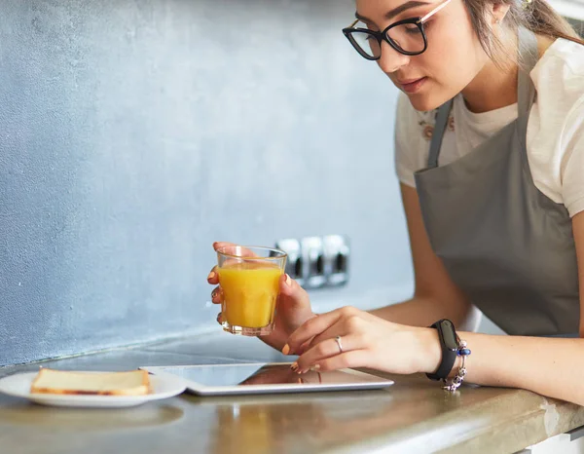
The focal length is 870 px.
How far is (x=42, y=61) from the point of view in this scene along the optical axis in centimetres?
152

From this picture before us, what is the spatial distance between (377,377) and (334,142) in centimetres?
103

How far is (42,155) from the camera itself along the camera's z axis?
5.01 feet

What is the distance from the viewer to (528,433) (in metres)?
1.26

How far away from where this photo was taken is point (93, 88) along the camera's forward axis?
1614 millimetres

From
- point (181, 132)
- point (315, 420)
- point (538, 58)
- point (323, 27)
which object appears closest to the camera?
point (315, 420)

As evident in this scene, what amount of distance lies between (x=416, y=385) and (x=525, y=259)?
0.39m

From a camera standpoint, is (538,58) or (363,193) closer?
(538,58)

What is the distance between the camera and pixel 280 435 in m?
1.02

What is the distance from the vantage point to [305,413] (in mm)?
1137

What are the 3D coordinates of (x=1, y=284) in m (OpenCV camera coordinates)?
(-0.49, 0.10, 1.49)

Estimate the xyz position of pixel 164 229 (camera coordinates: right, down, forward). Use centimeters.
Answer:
(-26, 0, 179)

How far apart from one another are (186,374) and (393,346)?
31 cm

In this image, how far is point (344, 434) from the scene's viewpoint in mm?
1040

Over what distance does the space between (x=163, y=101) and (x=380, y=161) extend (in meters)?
0.85

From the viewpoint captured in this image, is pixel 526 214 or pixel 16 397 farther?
pixel 526 214

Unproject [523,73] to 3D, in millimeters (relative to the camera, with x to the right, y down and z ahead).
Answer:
(406, -269, 1536)

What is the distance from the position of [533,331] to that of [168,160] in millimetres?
812

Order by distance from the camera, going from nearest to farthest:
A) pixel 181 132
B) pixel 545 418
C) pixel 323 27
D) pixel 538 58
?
pixel 545 418, pixel 538 58, pixel 181 132, pixel 323 27

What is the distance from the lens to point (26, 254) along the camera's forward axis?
152 cm

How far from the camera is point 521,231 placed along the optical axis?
5.20 feet

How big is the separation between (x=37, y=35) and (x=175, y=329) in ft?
2.19

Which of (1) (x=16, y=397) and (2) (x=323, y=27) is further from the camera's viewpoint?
(2) (x=323, y=27)
